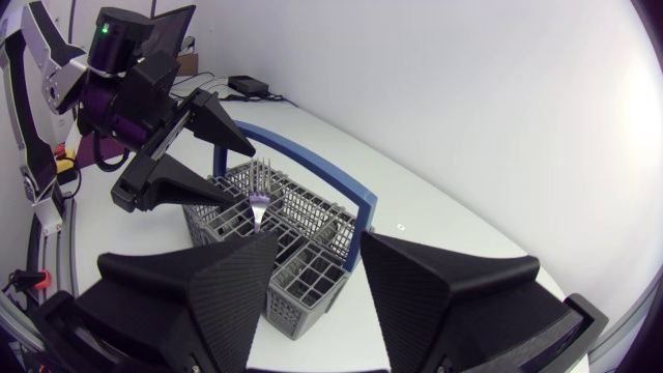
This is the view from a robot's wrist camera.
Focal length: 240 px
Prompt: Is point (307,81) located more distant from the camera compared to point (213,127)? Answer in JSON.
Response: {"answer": true}

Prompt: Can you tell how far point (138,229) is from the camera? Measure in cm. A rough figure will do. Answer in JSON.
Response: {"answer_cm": 32}

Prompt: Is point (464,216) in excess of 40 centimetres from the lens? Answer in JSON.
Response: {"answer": true}

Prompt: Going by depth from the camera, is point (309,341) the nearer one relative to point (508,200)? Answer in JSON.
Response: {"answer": true}

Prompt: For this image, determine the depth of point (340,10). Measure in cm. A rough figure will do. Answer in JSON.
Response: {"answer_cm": 72}

